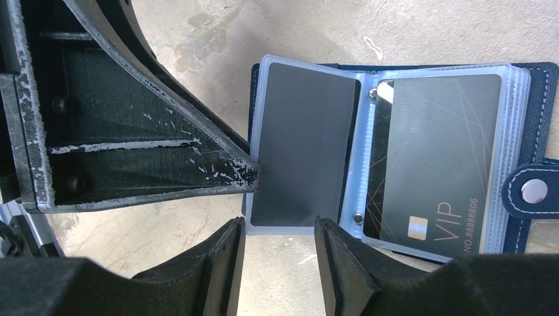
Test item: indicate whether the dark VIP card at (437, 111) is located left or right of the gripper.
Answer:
Right
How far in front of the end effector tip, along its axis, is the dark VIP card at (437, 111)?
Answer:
0.028 metres
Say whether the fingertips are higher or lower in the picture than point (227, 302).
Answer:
Higher
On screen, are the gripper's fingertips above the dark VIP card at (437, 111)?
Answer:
No
